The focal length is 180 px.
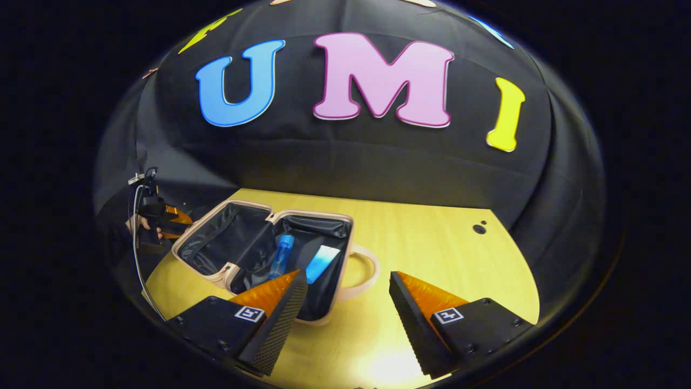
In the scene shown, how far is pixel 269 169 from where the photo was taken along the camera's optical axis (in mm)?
555

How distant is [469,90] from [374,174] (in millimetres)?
432

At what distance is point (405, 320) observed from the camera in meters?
0.086

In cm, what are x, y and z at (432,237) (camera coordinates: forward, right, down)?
(46.9, 26.1, 13.1)

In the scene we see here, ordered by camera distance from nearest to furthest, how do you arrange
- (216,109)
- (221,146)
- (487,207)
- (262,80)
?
(262,80), (216,109), (221,146), (487,207)

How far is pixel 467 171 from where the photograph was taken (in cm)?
47.2

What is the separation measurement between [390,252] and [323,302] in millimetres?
228

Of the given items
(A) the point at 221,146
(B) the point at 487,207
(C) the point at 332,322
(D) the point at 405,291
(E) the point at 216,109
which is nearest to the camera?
(D) the point at 405,291

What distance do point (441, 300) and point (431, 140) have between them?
1.515 ft

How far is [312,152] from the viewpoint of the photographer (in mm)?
487

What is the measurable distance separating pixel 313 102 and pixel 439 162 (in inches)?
16.10

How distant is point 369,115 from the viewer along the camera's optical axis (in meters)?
0.389

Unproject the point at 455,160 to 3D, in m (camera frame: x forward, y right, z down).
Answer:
(0.453, 0.342, -0.138)

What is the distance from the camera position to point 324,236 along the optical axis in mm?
469

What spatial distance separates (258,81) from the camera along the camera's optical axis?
307mm

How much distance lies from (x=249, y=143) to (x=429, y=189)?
2.043ft

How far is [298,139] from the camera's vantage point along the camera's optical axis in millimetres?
451

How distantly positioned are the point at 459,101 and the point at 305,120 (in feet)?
1.398

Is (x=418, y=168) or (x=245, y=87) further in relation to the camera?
(x=418, y=168)

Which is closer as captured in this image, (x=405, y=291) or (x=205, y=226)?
(x=405, y=291)

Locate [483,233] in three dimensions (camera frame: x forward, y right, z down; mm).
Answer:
(461, 486, 133)

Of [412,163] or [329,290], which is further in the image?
[412,163]

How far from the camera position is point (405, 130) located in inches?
16.06
